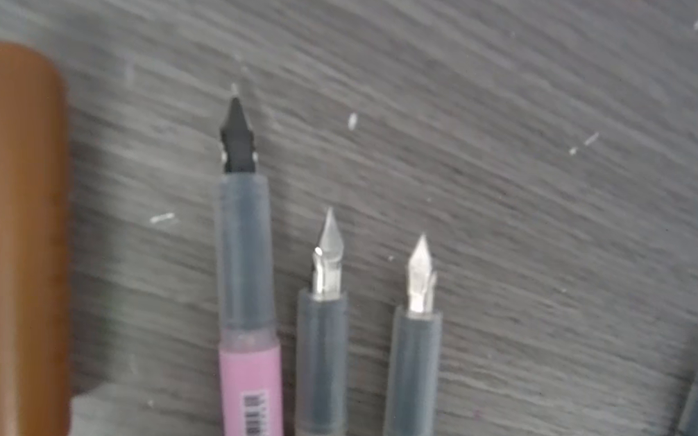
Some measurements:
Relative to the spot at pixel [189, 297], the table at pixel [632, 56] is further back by 32 millimeters.
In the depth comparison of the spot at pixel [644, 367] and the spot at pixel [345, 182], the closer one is the spot at pixel [345, 182].
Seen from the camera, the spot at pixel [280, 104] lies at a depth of 97 millimeters.
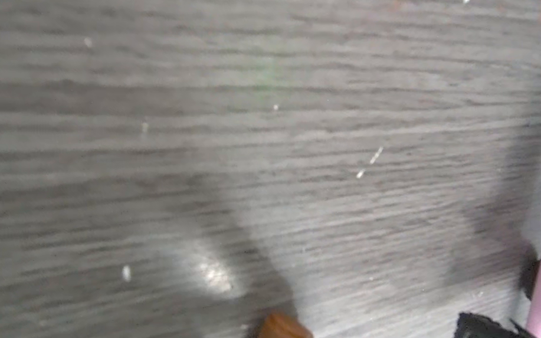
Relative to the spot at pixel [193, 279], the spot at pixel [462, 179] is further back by 29 millimeters.
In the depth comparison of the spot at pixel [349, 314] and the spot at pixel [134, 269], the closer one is the spot at pixel [134, 269].
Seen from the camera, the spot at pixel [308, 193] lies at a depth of 91 millimeters.
